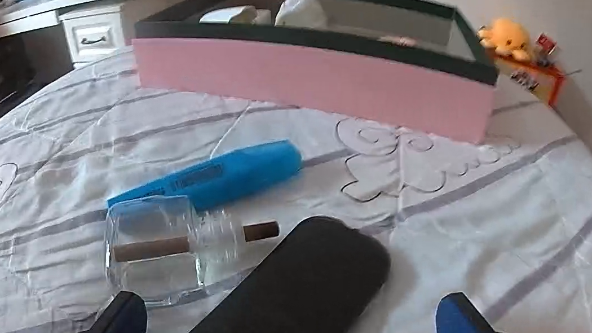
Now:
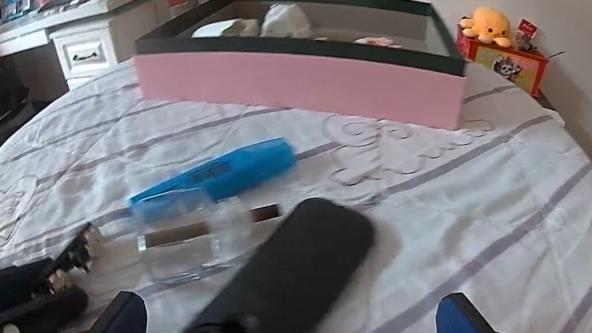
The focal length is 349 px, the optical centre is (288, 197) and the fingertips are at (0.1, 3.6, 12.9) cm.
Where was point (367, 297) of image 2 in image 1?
out of view
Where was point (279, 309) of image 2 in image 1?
out of view
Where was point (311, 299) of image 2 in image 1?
out of view
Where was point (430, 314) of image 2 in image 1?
out of view
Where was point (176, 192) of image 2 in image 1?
[157, 198]
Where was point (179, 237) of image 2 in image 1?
[152, 253]
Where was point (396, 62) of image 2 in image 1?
[419, 64]
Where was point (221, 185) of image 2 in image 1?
[210, 193]
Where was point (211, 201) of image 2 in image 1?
[194, 213]
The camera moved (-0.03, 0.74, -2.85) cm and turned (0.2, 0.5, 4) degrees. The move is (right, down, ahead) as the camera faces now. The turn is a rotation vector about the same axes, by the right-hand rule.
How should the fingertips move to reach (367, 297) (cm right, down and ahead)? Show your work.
Same point in image 1: out of view, so can't triangulate
Depth by eye: about 14.5 cm
Right of the camera: about 3.5 cm
Down from the camera: about 4.4 cm
From the fingertips = (right, down, depth) - fingertips = (3.5, 4.4, 14.5) - (0.1, 3.6, 12.9) = (3.4, 0.8, 1.6) cm
Would the fingertips close on that exact spot? maybe
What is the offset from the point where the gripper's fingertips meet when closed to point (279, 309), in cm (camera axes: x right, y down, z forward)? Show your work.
Same point in image 1: out of view, so can't triangulate
Depth by eye: about 13.5 cm
Right of the camera: about -0.4 cm
Down from the camera: about 4.5 cm
From the fingertips = (right, down, depth) - fingertips = (-0.4, 4.5, 13.5) - (0.1, 3.6, 12.9) = (-0.5, 0.9, 0.6) cm
Would the fingertips close on that exact spot? yes
